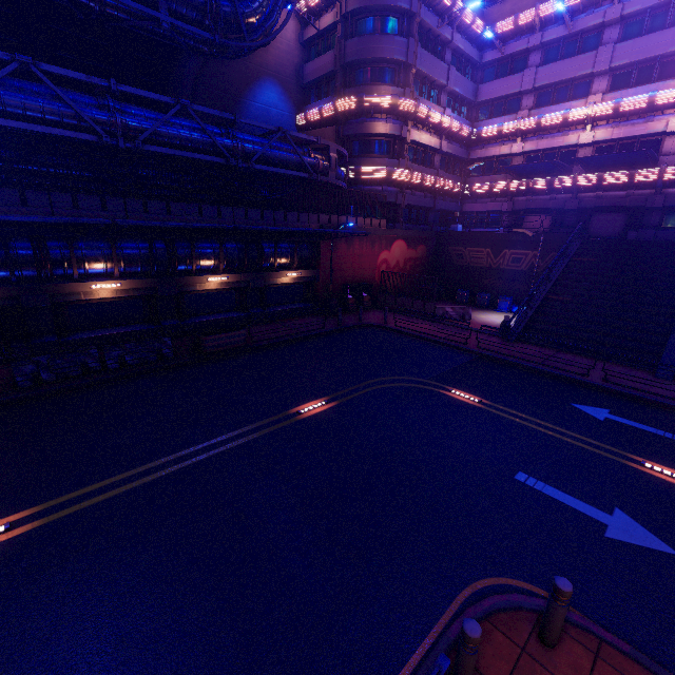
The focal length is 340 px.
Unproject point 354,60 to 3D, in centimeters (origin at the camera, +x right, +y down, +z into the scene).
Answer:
(125, -1994, 2431)

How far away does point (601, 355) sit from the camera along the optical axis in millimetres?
16500

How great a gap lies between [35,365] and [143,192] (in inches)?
366

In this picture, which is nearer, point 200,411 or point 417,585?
point 417,585

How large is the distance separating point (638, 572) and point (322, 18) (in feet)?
116

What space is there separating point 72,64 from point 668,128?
45.6 metres

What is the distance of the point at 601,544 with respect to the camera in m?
6.55

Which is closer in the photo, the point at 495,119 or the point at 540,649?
the point at 540,649

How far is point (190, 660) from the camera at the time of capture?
458cm

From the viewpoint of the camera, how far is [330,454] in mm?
8992

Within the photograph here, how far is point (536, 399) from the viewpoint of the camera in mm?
12508

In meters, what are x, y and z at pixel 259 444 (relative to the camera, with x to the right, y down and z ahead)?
(-2.14, 2.95, 9.30)

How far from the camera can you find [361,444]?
945cm

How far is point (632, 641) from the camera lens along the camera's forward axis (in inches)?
195

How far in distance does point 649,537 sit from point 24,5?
4667 centimetres

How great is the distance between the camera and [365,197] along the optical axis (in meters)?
24.7

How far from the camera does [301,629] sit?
499cm

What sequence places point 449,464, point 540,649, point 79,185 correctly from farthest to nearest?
1. point 79,185
2. point 449,464
3. point 540,649

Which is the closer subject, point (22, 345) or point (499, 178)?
point (22, 345)

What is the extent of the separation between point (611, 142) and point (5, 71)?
3459 cm

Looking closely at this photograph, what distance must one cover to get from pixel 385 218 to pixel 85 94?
19861 millimetres

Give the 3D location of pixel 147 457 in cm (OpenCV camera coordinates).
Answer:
(-487, 306, 862)

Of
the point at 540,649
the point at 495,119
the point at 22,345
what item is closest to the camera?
the point at 540,649
